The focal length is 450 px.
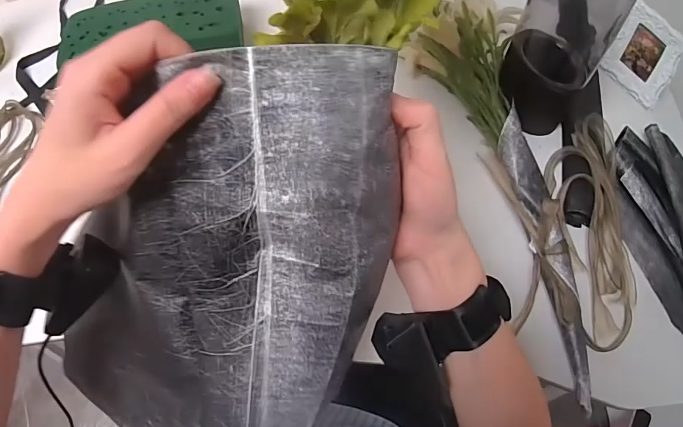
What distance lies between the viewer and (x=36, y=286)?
0.671 ft

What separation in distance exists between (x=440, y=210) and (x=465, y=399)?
15.1 cm

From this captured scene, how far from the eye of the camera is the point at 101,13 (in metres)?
0.47

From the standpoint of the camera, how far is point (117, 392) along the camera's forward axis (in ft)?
0.99

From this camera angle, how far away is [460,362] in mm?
304

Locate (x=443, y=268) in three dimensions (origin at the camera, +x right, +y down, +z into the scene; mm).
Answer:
(65, 33, 280)

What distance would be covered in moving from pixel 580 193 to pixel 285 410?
392 mm

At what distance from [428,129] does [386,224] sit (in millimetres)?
57

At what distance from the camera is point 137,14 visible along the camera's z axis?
474mm

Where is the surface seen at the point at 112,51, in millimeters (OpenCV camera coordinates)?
(-93, -72, 167)

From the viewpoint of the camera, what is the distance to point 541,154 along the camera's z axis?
501mm

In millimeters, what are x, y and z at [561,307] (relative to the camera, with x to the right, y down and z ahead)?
(222, 83, 401)

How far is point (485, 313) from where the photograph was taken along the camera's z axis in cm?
29.1

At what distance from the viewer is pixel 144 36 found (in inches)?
6.76

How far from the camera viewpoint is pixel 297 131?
201 mm
